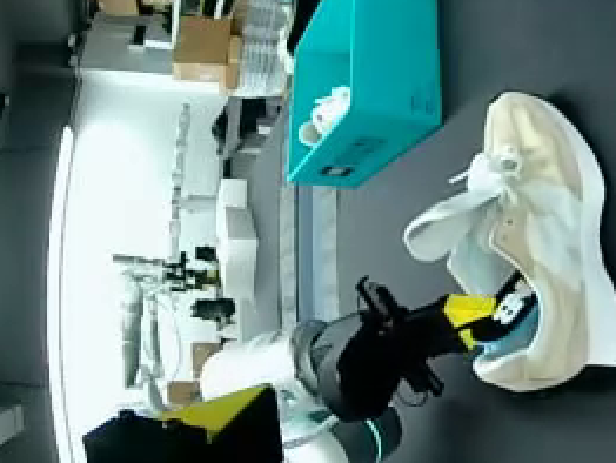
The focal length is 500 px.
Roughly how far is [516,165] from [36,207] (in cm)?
513.7

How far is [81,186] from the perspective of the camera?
4749 mm

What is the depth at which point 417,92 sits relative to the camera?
65.2 centimetres

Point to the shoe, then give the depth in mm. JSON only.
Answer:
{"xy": [548, 236], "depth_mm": 355}

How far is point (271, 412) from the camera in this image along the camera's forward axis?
115 millimetres

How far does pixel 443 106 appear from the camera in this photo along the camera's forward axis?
65.9cm

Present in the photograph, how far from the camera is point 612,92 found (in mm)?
360

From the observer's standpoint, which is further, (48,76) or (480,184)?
(48,76)

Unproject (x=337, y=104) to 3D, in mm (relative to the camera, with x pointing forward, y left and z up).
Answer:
(807, -44, 210)

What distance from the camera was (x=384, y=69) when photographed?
25.34 inches

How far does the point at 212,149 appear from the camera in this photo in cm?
478.3

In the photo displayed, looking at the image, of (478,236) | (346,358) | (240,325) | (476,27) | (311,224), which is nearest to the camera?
(478,236)

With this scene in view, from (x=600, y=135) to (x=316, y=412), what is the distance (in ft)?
1.312

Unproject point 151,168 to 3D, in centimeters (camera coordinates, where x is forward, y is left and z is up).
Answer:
(487.6, 163.1, 61.5)

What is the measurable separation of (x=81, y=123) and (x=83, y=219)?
3.304 ft

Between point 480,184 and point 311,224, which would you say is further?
point 311,224

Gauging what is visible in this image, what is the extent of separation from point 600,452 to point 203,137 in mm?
4753

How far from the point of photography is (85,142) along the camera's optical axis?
4820mm
